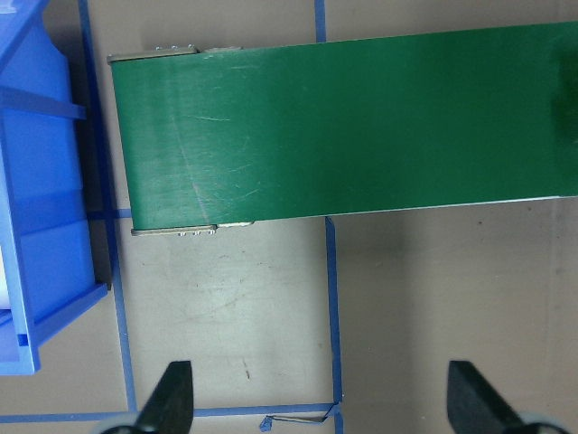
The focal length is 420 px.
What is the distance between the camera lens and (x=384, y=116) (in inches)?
14.56

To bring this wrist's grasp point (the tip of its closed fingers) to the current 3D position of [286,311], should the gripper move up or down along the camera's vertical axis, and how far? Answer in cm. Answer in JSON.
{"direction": "down", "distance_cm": 4.6}

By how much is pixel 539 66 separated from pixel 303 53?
8.04 inches

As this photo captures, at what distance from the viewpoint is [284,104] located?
0.370 metres

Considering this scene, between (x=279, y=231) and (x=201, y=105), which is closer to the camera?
(x=201, y=105)

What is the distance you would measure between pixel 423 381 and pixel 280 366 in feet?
0.537

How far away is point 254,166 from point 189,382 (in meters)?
0.257

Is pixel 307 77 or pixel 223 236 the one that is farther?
pixel 223 236

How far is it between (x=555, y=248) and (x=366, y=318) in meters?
0.218

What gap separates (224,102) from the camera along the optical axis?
1.215 ft

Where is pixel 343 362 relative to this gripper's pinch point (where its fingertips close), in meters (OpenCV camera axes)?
(0.047, 0.105, 0.316)

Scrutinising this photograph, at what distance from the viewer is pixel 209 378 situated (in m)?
0.483

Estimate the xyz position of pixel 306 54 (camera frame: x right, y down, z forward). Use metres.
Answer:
(0.013, -0.142, 0.363)

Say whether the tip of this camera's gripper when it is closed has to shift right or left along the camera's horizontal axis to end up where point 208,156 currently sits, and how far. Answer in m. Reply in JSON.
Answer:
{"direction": "left", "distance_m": 0.087}

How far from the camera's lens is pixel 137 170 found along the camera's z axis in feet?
1.247

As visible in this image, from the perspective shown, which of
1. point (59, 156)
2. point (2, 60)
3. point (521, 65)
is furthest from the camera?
point (59, 156)

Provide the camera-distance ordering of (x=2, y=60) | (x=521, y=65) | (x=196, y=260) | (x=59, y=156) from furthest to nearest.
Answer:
(x=196, y=260)
(x=59, y=156)
(x=521, y=65)
(x=2, y=60)

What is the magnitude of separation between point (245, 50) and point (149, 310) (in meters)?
0.297

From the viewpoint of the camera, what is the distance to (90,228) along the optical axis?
459 mm

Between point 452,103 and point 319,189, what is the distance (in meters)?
0.139

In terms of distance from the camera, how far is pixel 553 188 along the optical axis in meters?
0.374

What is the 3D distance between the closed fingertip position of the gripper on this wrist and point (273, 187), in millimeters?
238

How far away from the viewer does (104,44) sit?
1.412ft

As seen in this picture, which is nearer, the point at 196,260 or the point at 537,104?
the point at 537,104

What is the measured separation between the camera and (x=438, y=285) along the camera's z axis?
0.460 metres

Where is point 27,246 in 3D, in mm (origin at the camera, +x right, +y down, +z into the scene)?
(-220, 23, 348)

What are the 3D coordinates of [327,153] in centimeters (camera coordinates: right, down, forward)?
(3.2, -5.9, 37.5)
